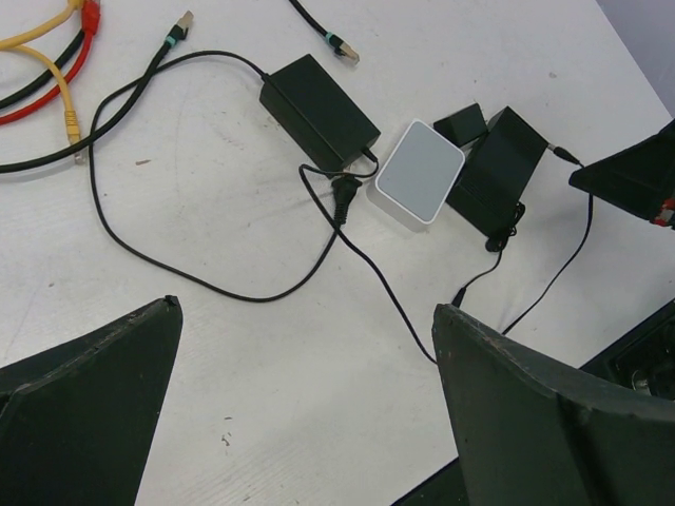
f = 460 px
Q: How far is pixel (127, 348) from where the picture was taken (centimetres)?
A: Approximately 11 centimetres
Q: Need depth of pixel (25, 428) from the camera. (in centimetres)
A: Approximately 7 centimetres
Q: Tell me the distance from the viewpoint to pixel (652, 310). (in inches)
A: Approximately 21 inches
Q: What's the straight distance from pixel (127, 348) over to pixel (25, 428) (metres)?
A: Approximately 0.04 metres
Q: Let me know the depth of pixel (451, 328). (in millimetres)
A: Approximately 128 millimetres
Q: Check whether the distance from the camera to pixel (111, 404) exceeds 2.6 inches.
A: Yes
